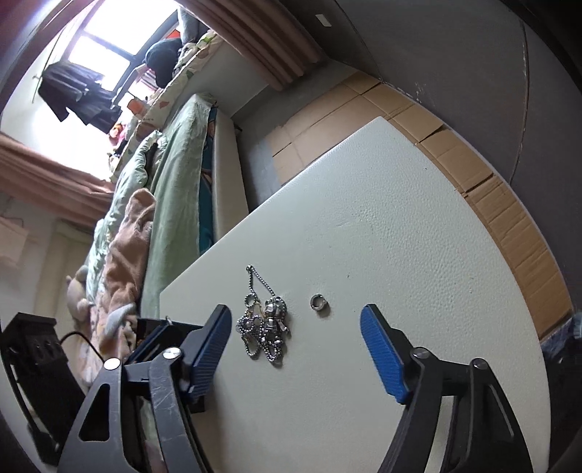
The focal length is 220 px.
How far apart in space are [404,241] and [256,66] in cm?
144.3

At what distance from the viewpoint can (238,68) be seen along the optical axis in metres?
1.096

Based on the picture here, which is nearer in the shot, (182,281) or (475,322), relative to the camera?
(475,322)

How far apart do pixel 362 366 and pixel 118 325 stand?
49.9 centimetres

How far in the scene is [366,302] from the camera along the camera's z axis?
0.487 feet

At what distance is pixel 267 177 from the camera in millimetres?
1027

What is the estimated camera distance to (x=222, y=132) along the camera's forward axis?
41.55 inches

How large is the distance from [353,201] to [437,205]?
71mm

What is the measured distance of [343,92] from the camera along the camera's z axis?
2.986 ft

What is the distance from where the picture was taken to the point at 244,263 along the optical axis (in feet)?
0.782

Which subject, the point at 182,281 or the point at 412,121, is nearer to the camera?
the point at 182,281

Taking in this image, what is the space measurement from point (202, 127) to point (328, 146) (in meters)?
0.597

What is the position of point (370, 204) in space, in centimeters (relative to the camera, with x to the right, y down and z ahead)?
(6.0, -3.7, 16.8)

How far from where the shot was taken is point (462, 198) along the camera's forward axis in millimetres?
121

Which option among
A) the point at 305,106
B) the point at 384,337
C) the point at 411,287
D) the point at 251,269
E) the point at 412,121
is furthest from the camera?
the point at 305,106

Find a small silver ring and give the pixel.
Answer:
(318, 302)

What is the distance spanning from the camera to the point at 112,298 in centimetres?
40.9

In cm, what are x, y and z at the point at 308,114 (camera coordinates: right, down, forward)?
(7.1, -70.5, 101.2)
